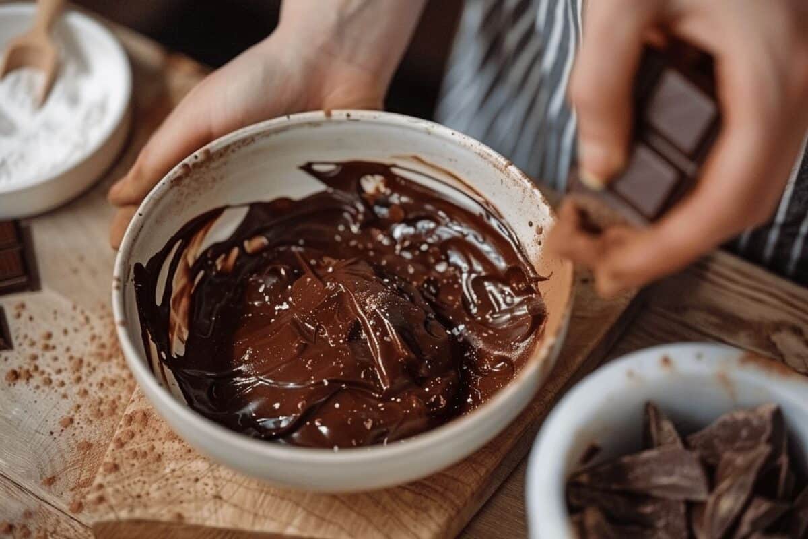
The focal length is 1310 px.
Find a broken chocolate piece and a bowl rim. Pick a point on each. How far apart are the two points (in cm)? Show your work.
Broken chocolate piece: pixel (663, 135), depth ~ 51.9 cm
Bowl rim: pixel (322, 452), depth ~ 54.4 cm
Offset across the image ~ 18.8 cm
Depth offset = 54.4 - 51.9 = 2.5 cm
Total distance = sqrt(offset across the image**2 + depth offset**2) = sqrt(18.8**2 + 2.5**2) = 19.0 cm
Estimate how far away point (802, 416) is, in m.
0.56
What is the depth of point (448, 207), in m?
0.69
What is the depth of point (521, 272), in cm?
66.0
